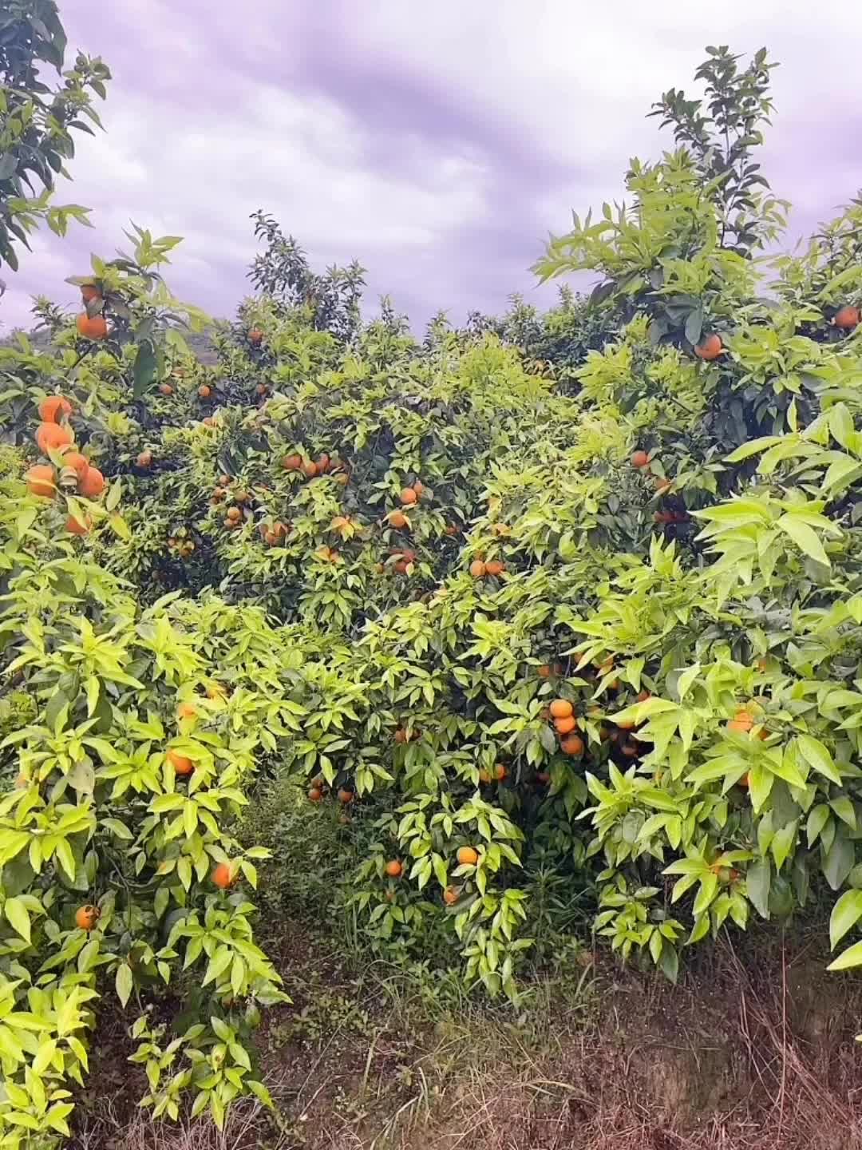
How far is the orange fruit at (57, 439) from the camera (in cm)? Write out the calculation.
Edges: (36, 438), (73, 438)
True size: about 8.2 cm
Size in pixels = 73 - 36 = 37 px
Focal length: about 770 px
Distance from the camera = focal length * true size / size in pixels = 770 * 8.2 / 37 = 170.6 cm
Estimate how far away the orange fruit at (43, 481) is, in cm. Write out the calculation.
Edges: (41, 464), (41, 497)
True size: about 7.2 cm
Size in pixels = 497 - 464 = 33 px
Distance from the camera = focal length * true size / size in pixels = 770 * 7.2 / 33 = 168.0 cm
